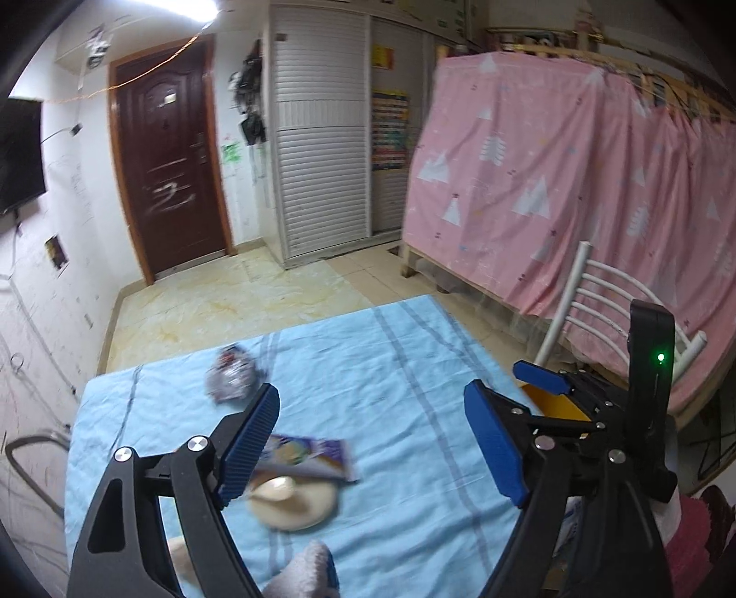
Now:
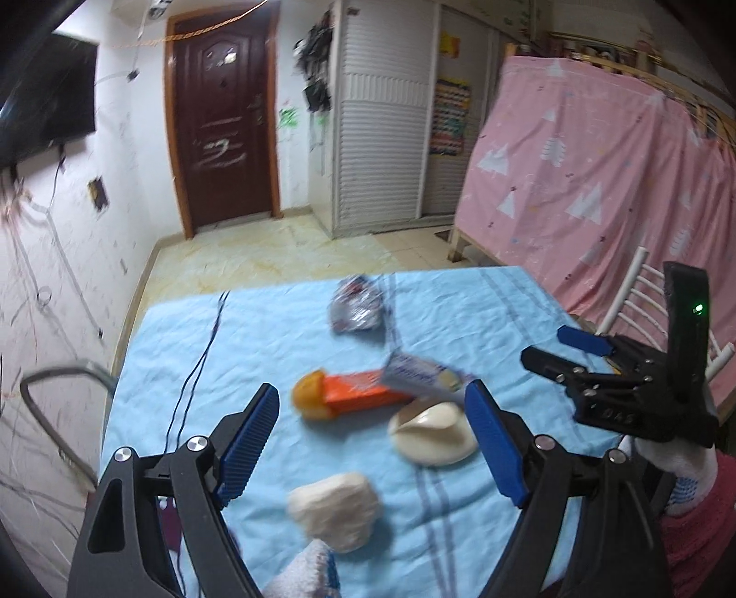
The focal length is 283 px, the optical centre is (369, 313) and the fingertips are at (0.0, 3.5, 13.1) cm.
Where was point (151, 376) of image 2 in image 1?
[89, 445]
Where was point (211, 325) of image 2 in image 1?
[128, 398]
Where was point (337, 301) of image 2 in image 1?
[212, 374]
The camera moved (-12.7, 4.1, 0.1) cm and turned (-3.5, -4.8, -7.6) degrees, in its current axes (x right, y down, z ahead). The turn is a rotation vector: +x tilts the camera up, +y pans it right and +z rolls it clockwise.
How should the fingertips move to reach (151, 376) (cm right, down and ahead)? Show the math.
In image 1: (89, 445)
Lens distortion: too large to triangulate
Depth ≈ 22.7 cm
Right of the camera ≈ -23.0 cm
Down from the camera ≈ 6.6 cm
From the fingertips = (right, down, depth) − fingertips = (-23.0, 6.6, 22.7) − (0.0, 3.5, 13.1) = (-23.0, 3.1, 9.6) cm
Between the fingers? no
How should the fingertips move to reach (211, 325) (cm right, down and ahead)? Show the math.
In image 1: (128, 398)
Lens distortion: too large to triangulate
Depth ≈ 29.1 cm
Right of the camera ≈ -18.3 cm
Down from the camera ≈ 1.4 cm
From the fingertips = (right, down, depth) − fingertips = (-18.3, 1.4, 29.1) − (0.0, 3.5, 13.1) = (-18.3, -2.1, 16.0) cm
Between the fingers? no
